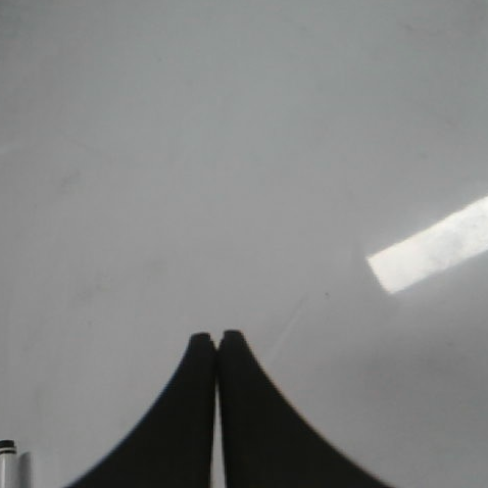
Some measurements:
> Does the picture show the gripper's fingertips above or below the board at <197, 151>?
below
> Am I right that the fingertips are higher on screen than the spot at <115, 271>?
no
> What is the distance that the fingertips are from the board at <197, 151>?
276 millimetres
